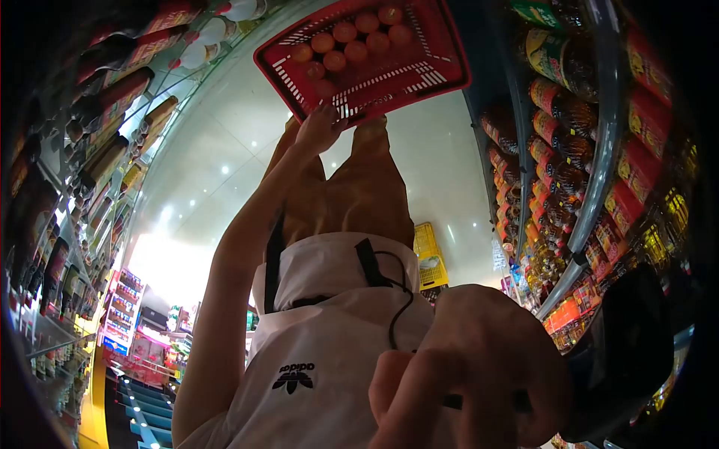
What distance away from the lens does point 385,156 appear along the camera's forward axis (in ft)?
2.281

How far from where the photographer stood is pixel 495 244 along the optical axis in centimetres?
222.0

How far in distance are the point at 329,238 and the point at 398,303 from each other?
0.637 ft

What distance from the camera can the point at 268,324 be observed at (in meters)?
0.376

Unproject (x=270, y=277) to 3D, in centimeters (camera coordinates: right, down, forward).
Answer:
(-17.6, 9.0, 44.7)

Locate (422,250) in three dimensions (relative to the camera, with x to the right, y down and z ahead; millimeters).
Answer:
(533, 134, 1806)

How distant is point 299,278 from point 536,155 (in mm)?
816

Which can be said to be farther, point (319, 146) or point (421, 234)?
point (421, 234)

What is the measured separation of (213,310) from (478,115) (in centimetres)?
123.7

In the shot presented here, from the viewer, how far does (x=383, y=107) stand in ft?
1.809

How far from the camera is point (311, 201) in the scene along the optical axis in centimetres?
53.5

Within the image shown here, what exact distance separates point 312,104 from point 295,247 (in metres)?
0.403

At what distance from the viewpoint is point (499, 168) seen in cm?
100.9

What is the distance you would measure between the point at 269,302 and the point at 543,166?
89.2cm

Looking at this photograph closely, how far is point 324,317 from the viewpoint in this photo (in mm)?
285

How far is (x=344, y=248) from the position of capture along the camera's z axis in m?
0.430

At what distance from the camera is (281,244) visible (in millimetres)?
477

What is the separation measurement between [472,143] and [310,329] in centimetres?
146.7

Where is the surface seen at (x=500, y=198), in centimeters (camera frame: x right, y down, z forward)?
(91.9, -22.6, 124.2)
